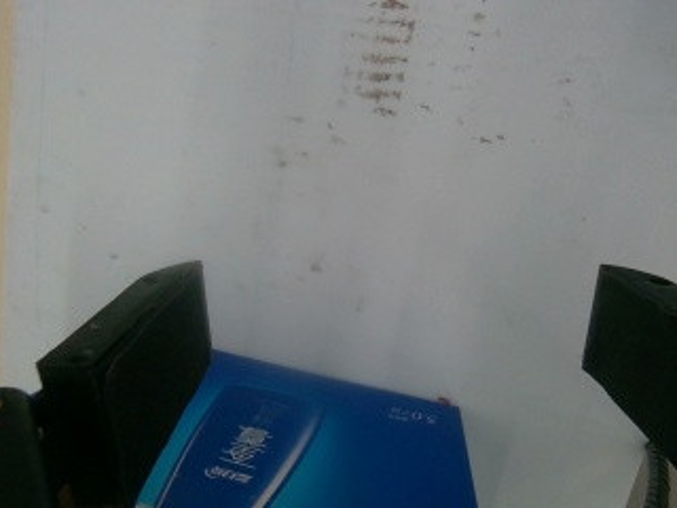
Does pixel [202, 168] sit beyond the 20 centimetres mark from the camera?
yes
